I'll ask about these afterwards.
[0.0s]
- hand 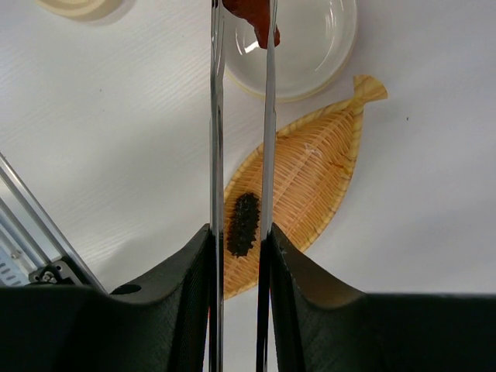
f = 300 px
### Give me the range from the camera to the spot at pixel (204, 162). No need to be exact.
0.33 meters.

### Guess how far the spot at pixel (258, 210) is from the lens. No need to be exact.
0.33 meters.

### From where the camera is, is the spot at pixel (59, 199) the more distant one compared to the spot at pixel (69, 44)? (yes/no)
Yes.

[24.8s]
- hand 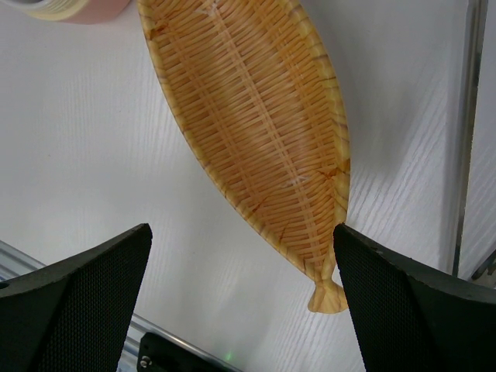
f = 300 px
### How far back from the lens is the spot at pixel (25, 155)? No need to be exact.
0.32 meters.

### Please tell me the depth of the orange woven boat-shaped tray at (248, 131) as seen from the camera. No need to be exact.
0.22 meters.

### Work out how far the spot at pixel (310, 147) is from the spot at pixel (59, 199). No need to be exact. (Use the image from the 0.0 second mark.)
0.30 meters.

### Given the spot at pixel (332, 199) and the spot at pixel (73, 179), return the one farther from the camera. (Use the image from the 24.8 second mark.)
The spot at pixel (73, 179).

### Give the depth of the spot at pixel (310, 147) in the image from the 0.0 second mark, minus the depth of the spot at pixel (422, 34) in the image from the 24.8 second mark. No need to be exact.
0.13 meters.

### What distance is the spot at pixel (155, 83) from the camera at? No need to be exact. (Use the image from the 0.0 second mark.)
0.31 meters.

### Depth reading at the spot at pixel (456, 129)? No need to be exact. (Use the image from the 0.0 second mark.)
0.29 meters.

